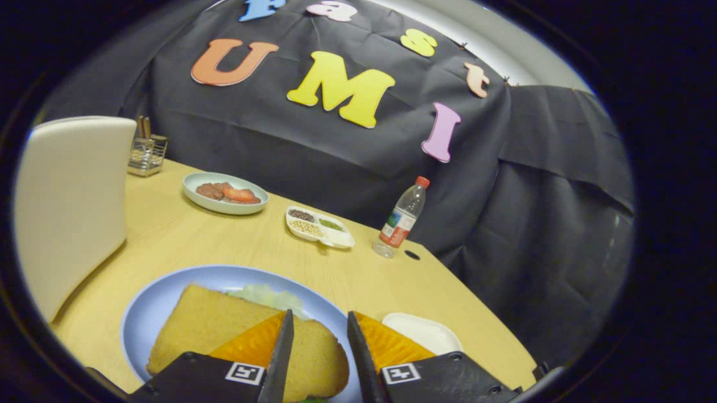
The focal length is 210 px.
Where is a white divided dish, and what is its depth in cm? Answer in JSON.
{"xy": [305, 229], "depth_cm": 44.2}
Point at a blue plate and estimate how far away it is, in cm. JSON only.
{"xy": [221, 278], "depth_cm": 20.2}
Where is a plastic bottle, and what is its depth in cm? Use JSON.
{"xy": [413, 200], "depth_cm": 46.3}
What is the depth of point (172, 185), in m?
0.408
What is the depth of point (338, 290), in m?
0.304
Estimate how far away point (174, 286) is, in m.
0.156
